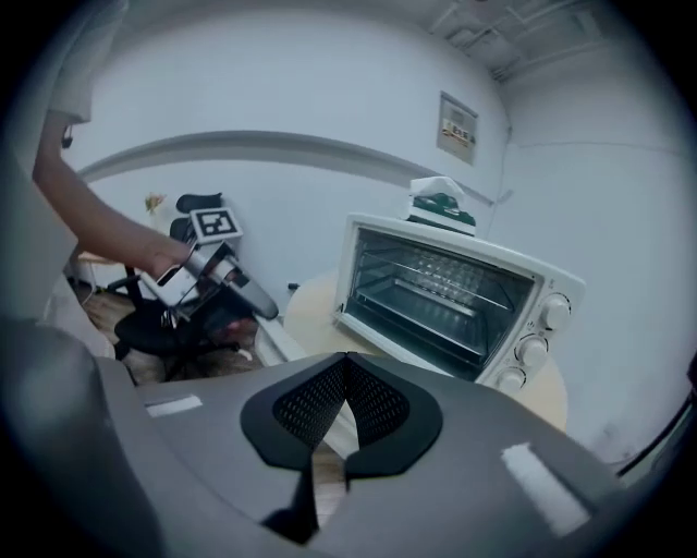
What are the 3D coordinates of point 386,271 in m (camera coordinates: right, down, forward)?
(0.111, -0.005, 0.496)

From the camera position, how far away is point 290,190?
101.0 cm

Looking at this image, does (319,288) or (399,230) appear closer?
(399,230)

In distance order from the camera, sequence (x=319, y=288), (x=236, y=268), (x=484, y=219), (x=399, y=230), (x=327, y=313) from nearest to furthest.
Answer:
(x=236, y=268) → (x=399, y=230) → (x=327, y=313) → (x=319, y=288) → (x=484, y=219)

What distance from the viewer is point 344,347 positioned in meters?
0.334

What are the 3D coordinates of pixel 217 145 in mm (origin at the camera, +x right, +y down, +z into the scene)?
(-907, -877, 767)

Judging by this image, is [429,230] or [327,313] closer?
[429,230]

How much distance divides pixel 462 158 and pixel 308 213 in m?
1.302

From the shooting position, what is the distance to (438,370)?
26.3 centimetres

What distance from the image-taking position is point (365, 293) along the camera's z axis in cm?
39.6

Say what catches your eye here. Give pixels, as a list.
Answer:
- glass door (430, 303)

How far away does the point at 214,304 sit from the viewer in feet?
0.650

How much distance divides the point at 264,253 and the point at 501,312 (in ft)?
4.226

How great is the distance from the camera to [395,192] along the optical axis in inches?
45.50

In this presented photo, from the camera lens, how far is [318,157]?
96.6cm

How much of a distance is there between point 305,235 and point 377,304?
920mm

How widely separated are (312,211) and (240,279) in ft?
3.307

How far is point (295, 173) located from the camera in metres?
0.978
